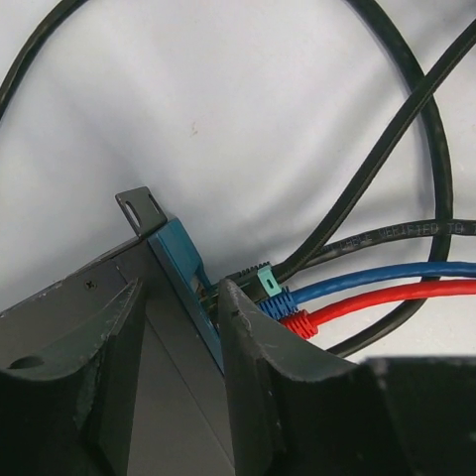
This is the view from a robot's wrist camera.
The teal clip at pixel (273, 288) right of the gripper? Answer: Yep.
